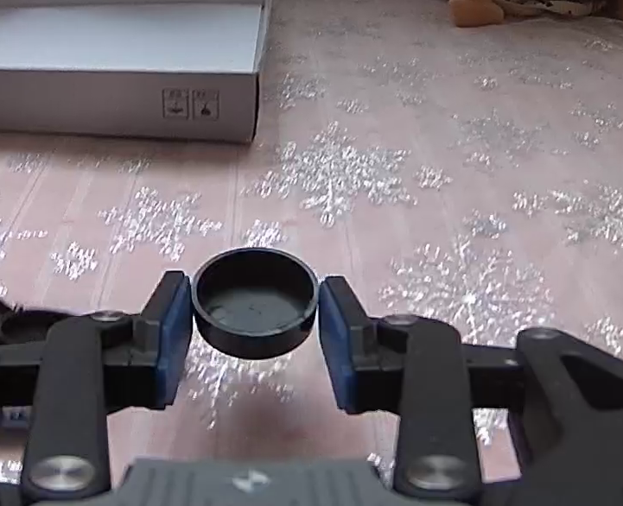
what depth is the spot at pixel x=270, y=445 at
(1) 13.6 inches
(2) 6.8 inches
2
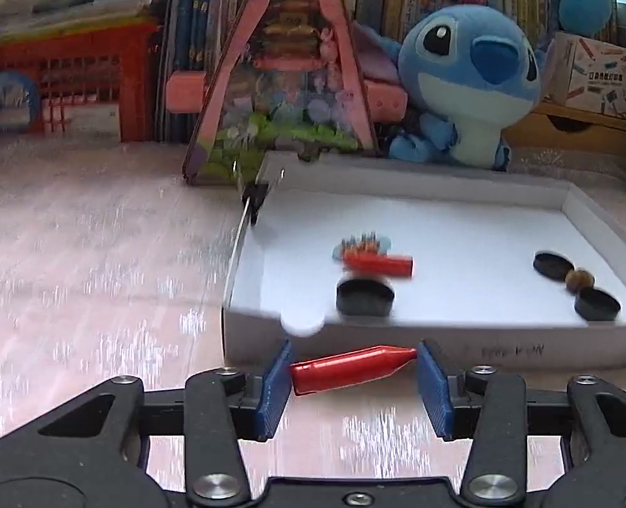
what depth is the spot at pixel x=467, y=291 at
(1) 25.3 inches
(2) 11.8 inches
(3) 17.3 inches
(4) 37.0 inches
2
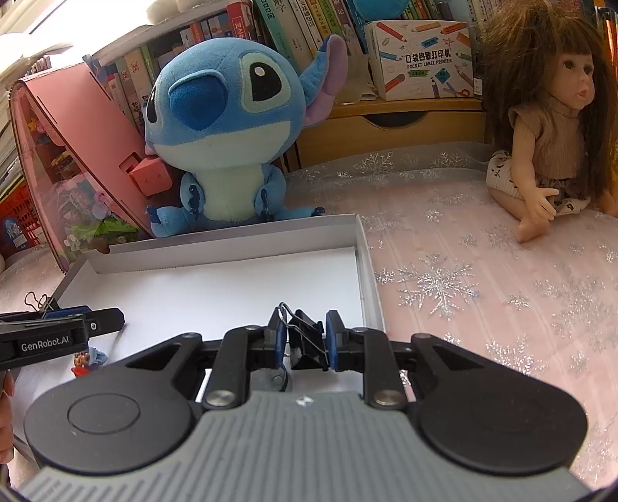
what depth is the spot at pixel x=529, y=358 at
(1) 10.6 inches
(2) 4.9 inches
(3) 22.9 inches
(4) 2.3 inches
2
